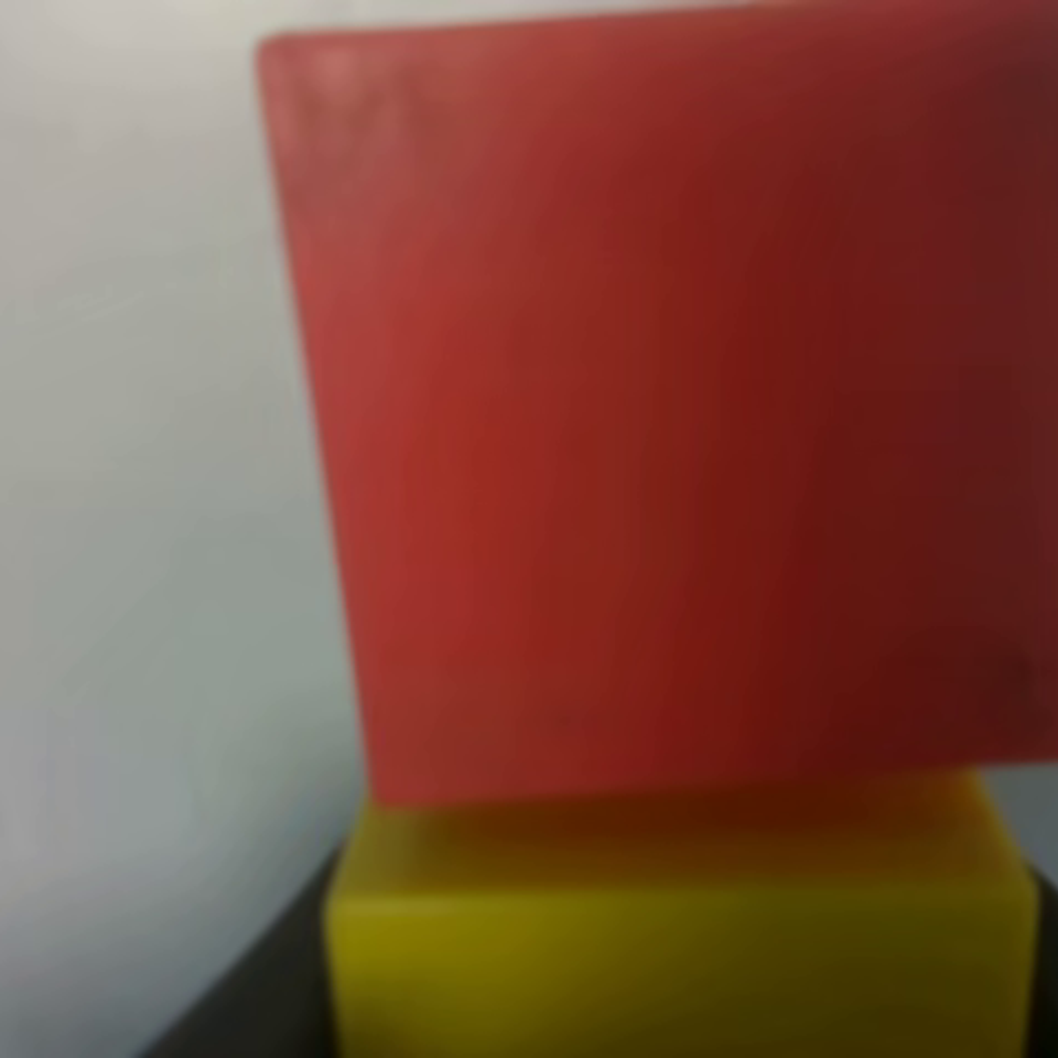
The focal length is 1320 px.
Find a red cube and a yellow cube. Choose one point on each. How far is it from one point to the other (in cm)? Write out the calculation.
Red cube: pixel (697, 397), depth ≈ 7.3 cm
Yellow cube: pixel (675, 929), depth ≈ 8.6 cm
Offset across the image ≈ 3.3 cm
Depth offset = 8.6 − 7.3 = 1.3 cm
Total distance = √(offset across the image² + depth offset²) = √(3.3² + 1.3²) = 3.5 cm
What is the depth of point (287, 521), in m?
0.11
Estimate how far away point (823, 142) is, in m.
0.07
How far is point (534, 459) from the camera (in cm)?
7.4
